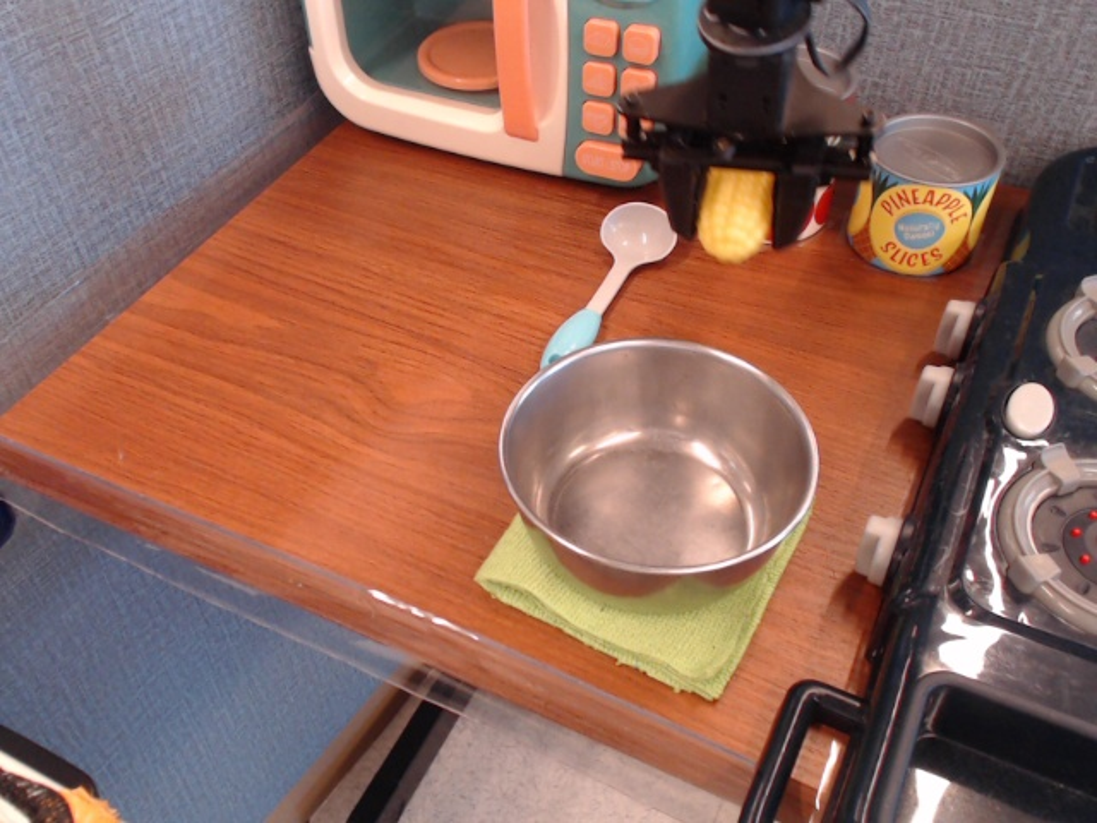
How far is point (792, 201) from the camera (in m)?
0.42
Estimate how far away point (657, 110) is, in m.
0.41
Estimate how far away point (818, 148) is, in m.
0.41
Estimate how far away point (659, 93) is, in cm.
41.9
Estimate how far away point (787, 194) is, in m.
0.42
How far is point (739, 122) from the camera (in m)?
0.40
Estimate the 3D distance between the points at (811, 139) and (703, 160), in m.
0.05
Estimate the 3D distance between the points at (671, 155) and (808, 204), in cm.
5.9
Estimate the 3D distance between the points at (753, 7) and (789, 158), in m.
0.08
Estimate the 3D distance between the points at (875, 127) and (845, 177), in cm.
2.5
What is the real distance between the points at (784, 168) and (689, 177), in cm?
3.8
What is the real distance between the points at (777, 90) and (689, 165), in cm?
5.1
